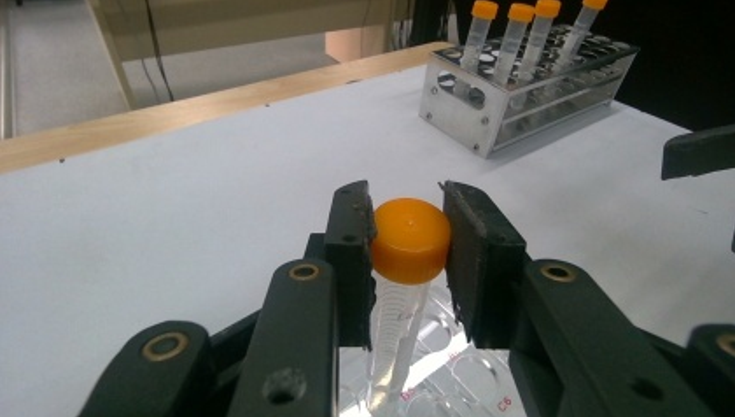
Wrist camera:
**How far does the camera sit from the surface at (506, 307)? Tell me briefly.**
0.082 meters from the camera.

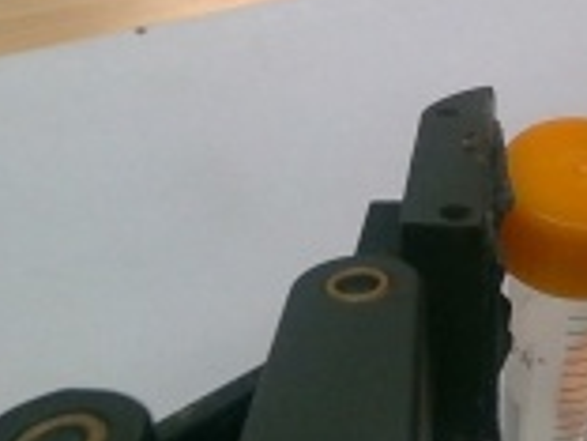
**How far does the camera sit from the surface at (269, 141)? Tell me briefly.**
0.387 meters from the camera.

